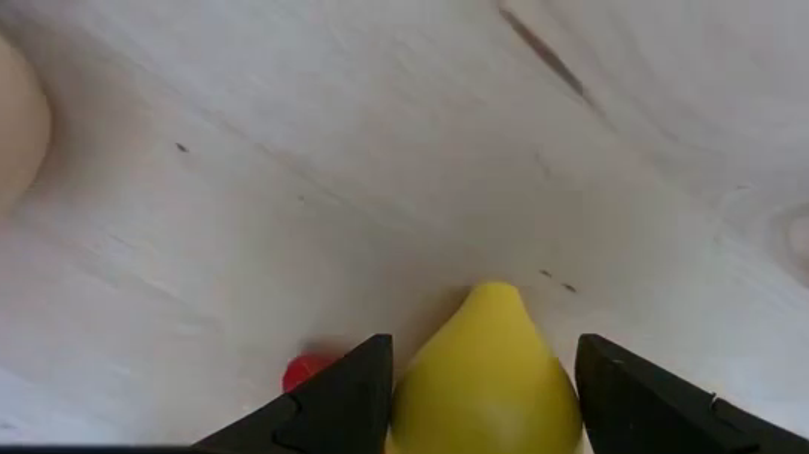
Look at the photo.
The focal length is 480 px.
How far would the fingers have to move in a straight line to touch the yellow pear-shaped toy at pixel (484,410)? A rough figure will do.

approx. 2 cm

